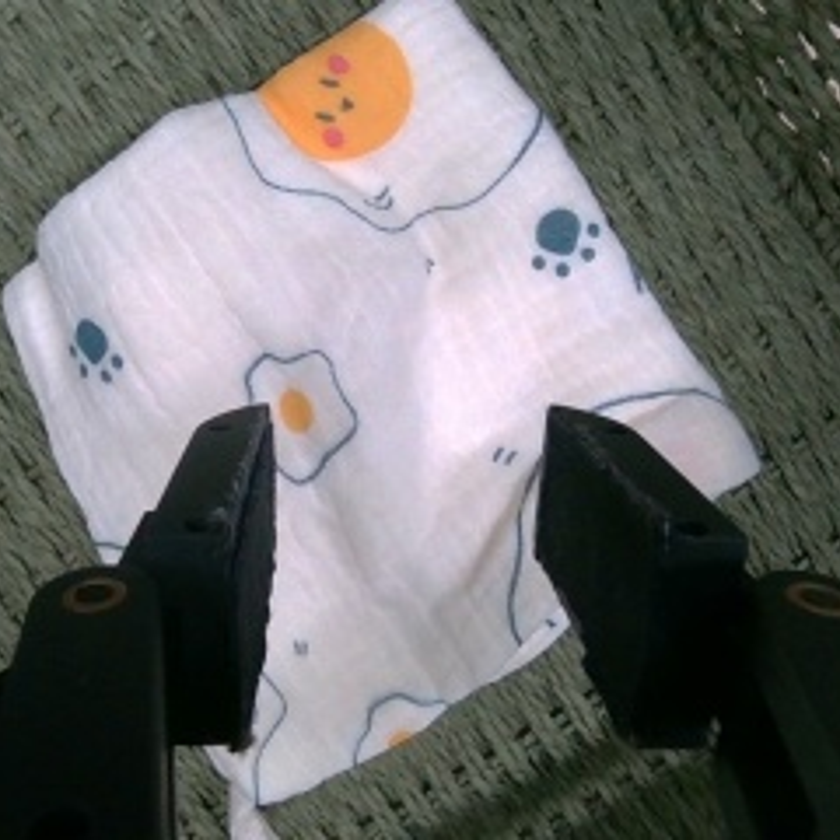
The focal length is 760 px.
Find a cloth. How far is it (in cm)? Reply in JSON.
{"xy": [341, 257], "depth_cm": 17.3}
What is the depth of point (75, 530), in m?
0.20
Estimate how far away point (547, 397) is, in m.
0.18
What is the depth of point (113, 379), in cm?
18.2
